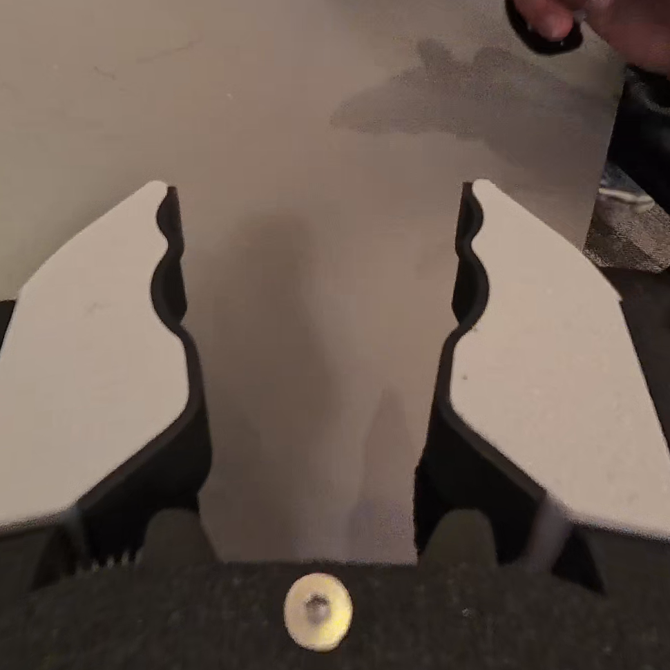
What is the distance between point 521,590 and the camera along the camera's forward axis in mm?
57

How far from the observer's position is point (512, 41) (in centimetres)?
30.3

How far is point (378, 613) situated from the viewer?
5.5cm

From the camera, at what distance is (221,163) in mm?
198

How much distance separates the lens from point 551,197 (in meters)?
0.273

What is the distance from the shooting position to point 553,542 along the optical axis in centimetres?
6.8

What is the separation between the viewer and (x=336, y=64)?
238 millimetres
